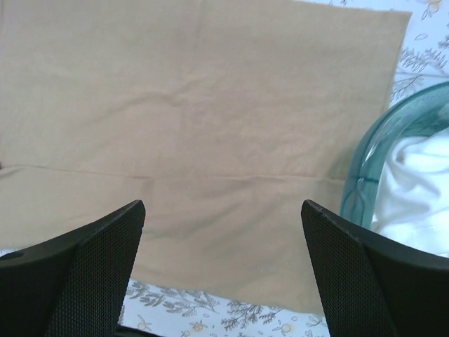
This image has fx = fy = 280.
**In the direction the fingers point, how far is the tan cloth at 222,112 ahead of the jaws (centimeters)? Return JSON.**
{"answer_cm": 15.2}

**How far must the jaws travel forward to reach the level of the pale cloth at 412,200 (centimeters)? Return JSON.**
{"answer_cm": 3.5}

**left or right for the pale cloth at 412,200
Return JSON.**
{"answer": "right"}

